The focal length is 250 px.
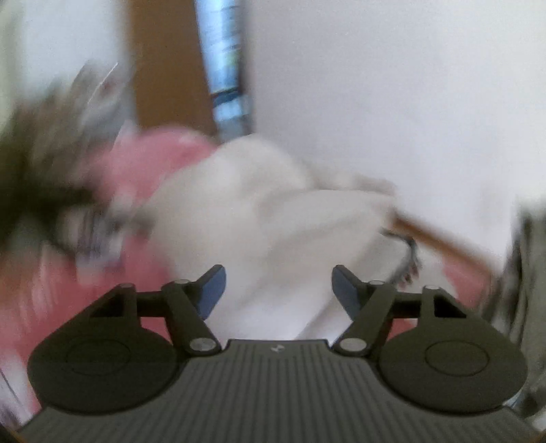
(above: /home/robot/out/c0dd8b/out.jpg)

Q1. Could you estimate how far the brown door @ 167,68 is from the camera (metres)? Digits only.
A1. 1.658

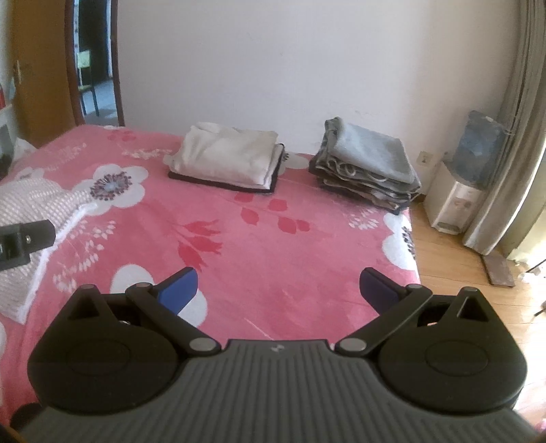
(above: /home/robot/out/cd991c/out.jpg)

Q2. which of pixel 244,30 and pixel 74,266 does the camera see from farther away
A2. pixel 244,30

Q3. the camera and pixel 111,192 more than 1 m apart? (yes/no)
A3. No

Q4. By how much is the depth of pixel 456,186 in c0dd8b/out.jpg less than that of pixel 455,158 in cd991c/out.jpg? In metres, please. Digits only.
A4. 0.419

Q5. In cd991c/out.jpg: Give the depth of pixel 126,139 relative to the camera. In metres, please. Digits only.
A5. 0.809

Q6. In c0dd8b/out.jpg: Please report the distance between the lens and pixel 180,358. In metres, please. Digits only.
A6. 0.053

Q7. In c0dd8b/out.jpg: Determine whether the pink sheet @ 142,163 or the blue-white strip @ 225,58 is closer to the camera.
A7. pink sheet

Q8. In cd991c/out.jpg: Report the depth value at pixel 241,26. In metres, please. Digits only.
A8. 1.144

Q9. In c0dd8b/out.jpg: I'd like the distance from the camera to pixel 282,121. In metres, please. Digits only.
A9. 1.483

